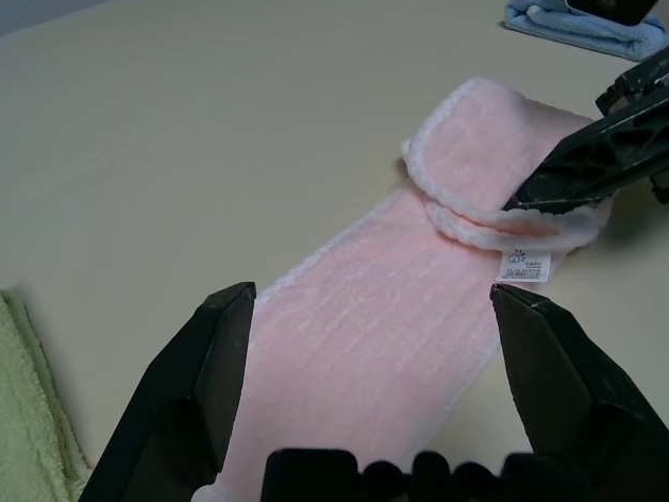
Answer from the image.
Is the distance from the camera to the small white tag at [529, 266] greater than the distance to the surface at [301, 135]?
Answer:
no
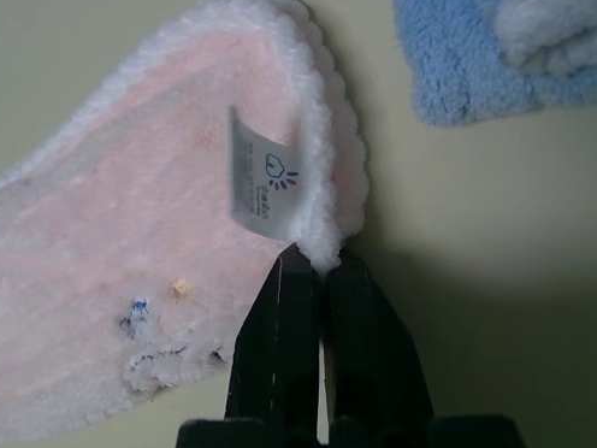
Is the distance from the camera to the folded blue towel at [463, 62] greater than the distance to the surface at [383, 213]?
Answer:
no
